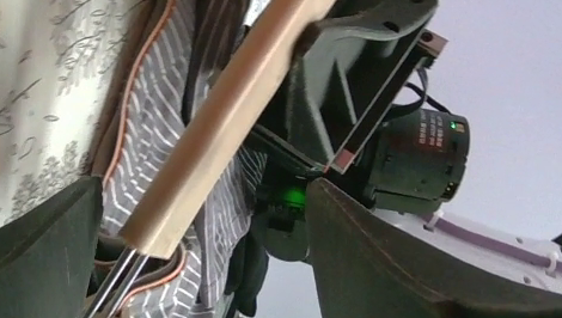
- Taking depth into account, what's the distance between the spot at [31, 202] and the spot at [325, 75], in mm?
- 116 millimeters.
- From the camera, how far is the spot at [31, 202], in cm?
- 15.7 centimeters.
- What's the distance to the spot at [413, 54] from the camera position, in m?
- 0.267 meters.
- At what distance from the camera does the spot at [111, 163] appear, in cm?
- 20.0 centimeters.
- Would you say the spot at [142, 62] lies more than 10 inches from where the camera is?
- No.
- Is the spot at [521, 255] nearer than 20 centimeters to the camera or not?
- No.
